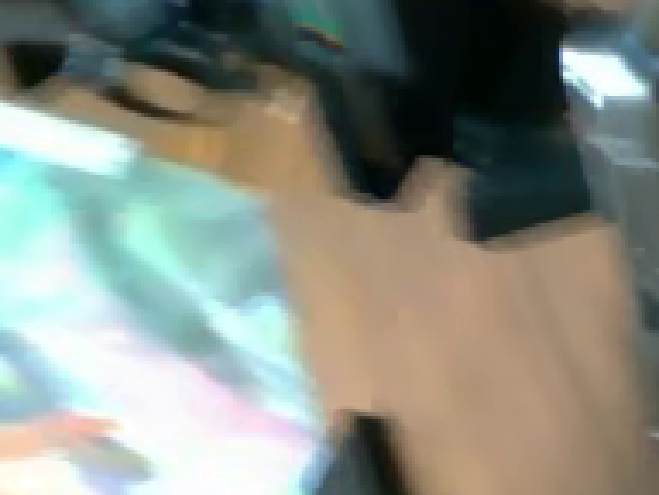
> distance from camera to the surface at (417,125)?
234 mm
> Please report the distance between the lens and the surface at (537,142).
233 mm
> Which of the surface at (578,469) and the surface at (519,15) is at the front, depth-wise?
the surface at (519,15)
> From where this photo was taken, how far away is the surface at (108,197)?
971 mm
> what is distance of the surface at (166,431) to the camera
1128 mm
